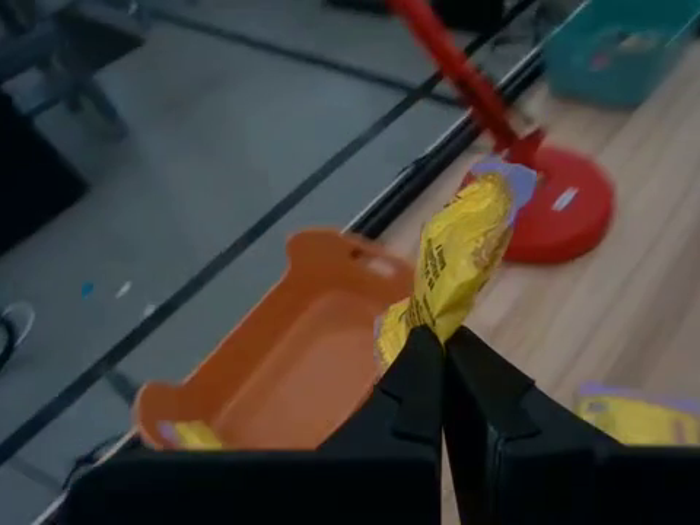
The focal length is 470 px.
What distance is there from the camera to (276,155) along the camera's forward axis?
2.111 m

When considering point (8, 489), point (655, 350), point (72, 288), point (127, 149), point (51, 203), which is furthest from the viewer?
point (127, 149)

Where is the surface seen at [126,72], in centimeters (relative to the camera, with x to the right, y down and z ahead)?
(-136.2, -116.5, 299.8)

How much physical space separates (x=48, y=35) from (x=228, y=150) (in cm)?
93.4

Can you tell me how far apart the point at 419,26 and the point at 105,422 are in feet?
4.845

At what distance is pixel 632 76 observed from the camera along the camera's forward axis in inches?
19.31

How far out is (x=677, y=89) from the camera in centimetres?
51.9

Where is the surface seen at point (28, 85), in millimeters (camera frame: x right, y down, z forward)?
(-1639, -907, 2544)

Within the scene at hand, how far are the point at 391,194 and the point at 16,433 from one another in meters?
1.581

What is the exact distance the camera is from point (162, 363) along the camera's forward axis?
60.65 inches

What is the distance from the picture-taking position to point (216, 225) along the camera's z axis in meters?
1.912

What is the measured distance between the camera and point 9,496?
1.373 meters

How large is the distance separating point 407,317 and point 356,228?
368mm

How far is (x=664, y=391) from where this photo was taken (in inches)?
12.71

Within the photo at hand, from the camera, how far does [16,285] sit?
197.3 cm

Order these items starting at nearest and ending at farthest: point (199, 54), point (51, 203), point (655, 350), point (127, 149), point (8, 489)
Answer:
point (655, 350)
point (8, 489)
point (51, 203)
point (127, 149)
point (199, 54)

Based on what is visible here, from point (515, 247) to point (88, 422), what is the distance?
58.61 inches

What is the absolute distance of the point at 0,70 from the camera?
211.2 cm

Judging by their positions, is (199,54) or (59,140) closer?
(59,140)

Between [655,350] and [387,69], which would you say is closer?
[655,350]

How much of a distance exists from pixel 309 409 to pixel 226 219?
1.624 meters

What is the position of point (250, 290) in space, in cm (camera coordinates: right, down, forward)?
(-33.7, 9.7, 164.6)
